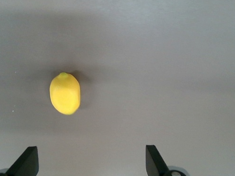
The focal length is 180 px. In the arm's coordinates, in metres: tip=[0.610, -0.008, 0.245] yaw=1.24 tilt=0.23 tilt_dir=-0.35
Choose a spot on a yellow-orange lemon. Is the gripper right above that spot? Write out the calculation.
Yellow-orange lemon: pixel (65, 93)
Spot straight below the gripper: (98, 71)
Offset right in the picture ≈ -0.063 m
Offset up in the picture ≈ -0.030 m
Picture right, in the arm's axes = (cos(yaw), sin(yaw)) = (cos(1.24), sin(1.24)) = (0.325, 0.946)
Picture up, in the arm's axes = (-sin(yaw), cos(yaw)) = (-0.946, 0.325)
Move = offset right × picture right + offset up × picture up = -0.063 × (0.325, 0.946) + (-0.030) × (-0.946, 0.325) = (0.008, -0.069) m
New position = tip + move = (0.610, -0.008) + (0.008, -0.069) = (0.618, -0.077) m
Length of the move = √(0.008² + (-0.069)²) = 0.069 m
Lined up (within 0.02 m)? 0.069 ≥ 0.02, so no
